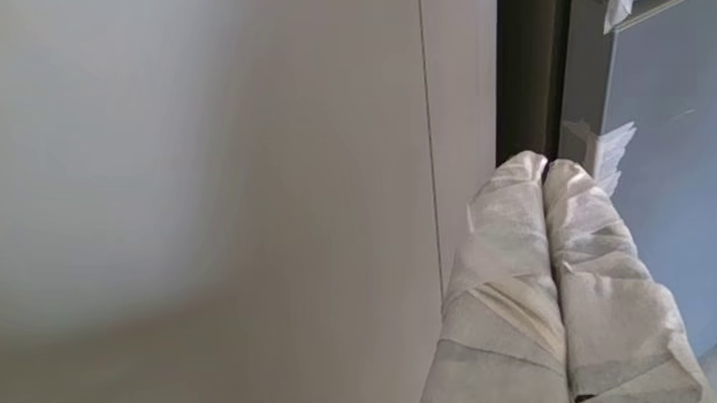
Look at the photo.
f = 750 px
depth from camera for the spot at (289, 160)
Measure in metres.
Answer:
0.533 m from the camera.
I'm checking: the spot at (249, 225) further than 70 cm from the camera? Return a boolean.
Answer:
False
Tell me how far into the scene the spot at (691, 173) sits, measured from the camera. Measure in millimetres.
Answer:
Close to 701 mm.
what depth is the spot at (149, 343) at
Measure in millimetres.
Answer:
About 569 mm from the camera.
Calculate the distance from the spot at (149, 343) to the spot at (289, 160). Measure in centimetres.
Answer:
roughly 16.8 cm
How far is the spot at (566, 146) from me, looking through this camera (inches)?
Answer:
24.3 in.
